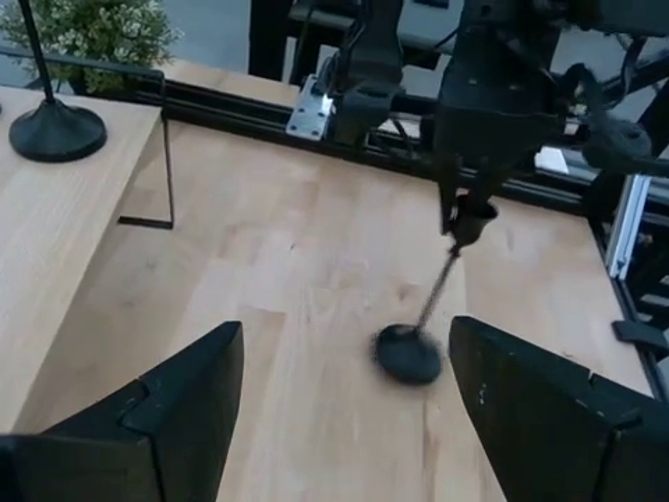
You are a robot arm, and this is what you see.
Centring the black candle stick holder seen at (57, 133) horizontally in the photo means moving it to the right.
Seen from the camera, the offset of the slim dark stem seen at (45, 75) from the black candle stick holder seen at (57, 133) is 0.0in left, 1.4in up and 0.6in back.
